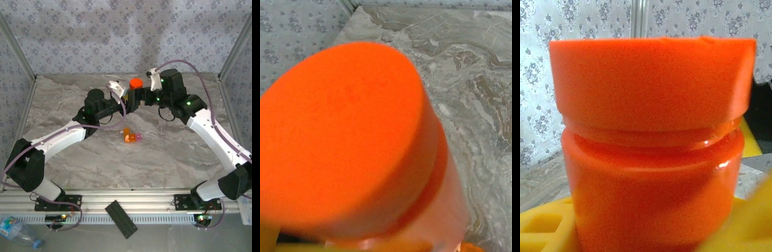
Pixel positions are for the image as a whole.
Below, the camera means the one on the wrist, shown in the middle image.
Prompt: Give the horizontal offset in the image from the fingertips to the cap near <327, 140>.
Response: Left by 1.7cm

